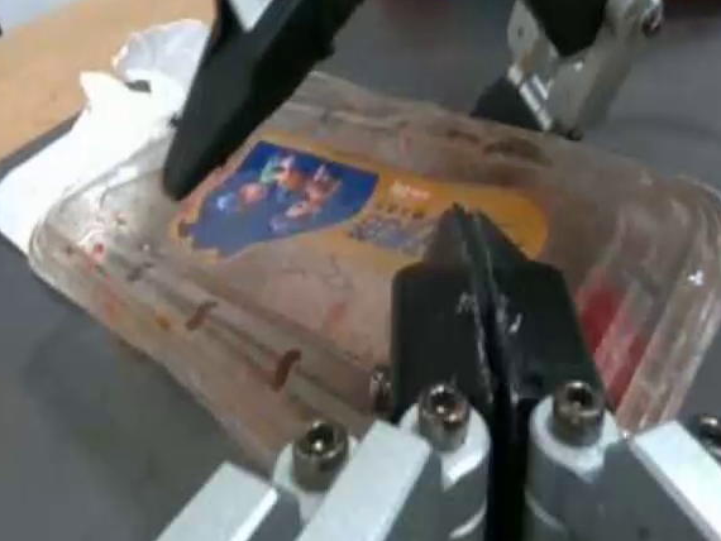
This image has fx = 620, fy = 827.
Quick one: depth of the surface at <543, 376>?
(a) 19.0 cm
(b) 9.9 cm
b
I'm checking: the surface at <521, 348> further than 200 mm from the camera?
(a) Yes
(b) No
b
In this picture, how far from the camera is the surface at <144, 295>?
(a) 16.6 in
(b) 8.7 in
b
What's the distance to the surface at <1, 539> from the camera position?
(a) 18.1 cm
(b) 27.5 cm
a
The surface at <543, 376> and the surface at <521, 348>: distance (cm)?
0.7 cm
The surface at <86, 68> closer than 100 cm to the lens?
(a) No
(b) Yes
b
